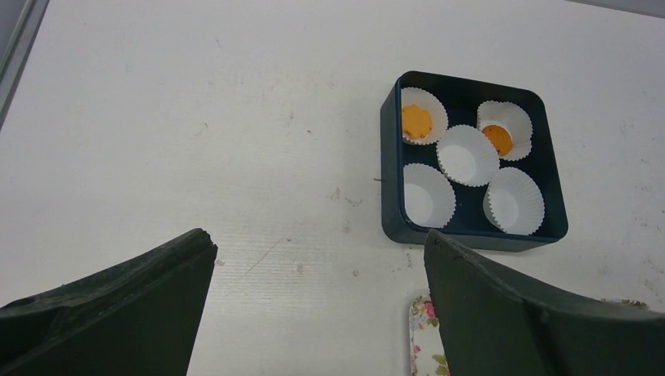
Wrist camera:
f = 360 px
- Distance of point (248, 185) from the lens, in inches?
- 14.7 inches
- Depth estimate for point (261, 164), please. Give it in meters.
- 0.385 meters
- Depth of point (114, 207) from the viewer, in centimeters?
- 34.0 centimeters
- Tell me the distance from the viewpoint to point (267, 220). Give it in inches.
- 14.4 inches
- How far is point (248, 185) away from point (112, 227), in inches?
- 5.3 inches
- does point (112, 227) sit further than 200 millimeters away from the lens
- yes
